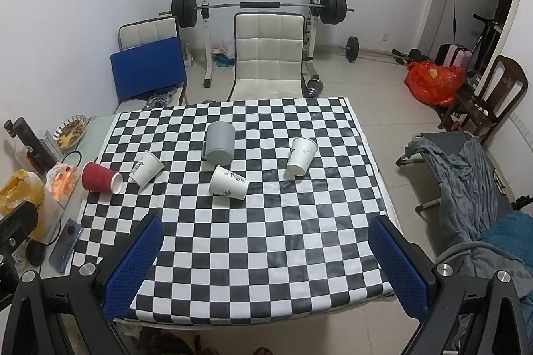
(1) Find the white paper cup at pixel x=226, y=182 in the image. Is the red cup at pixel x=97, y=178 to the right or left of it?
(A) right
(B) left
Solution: B
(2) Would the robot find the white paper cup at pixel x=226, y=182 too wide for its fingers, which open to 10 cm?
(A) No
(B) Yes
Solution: A
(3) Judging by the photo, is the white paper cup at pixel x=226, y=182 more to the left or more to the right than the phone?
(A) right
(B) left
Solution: A
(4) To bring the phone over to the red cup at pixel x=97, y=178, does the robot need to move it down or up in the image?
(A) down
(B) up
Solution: B
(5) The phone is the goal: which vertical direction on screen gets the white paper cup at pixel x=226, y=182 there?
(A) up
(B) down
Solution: B
